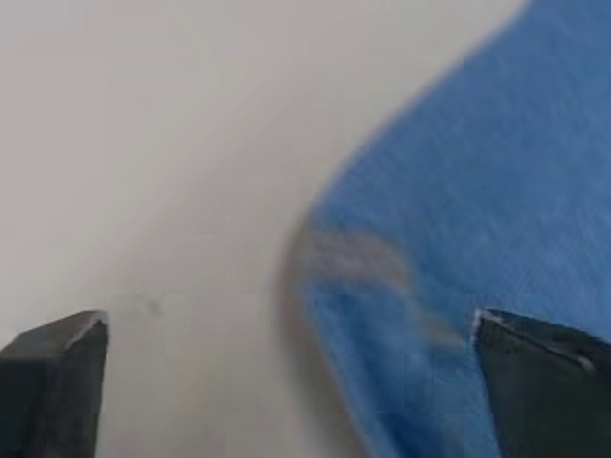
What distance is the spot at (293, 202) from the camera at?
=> Its depth is about 14 cm.
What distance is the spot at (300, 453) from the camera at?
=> Its depth is about 11 cm.
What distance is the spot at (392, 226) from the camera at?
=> Its depth is about 14 cm.
